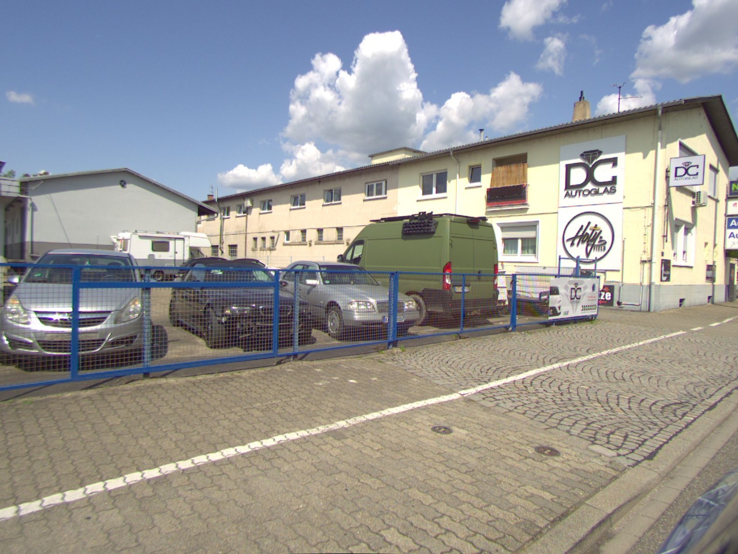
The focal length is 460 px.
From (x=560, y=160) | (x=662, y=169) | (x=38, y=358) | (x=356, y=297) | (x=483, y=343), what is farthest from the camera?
(x=560, y=160)

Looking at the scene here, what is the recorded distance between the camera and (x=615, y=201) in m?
18.4

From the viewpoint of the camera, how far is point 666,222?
17.2m

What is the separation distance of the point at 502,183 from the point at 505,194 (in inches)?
20.4

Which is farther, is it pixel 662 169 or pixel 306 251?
pixel 306 251

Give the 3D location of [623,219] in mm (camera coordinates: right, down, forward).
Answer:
(9774, -2145, 18153)

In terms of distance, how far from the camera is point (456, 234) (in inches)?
411

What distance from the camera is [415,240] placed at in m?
11.0

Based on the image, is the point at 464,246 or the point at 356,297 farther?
the point at 464,246

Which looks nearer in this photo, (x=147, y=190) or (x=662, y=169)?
(x=662, y=169)

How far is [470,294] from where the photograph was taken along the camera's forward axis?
9.43m

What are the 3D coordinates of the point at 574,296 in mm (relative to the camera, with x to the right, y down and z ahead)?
(5395, 484, 12381)

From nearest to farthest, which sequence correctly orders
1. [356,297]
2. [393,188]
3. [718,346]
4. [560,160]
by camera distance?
[356,297], [718,346], [560,160], [393,188]

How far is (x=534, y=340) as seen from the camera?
9.14 meters

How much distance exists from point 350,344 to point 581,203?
15.2 meters

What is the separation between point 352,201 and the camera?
1166 inches

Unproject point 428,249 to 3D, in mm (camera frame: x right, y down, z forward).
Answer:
(1349, -621, 10630)

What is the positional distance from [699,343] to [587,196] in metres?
10.5

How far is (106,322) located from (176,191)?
3018 cm

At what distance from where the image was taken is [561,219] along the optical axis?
19.9m

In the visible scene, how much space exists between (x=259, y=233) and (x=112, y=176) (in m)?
11.8

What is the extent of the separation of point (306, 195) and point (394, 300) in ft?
88.3

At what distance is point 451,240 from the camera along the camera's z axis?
33.6 feet
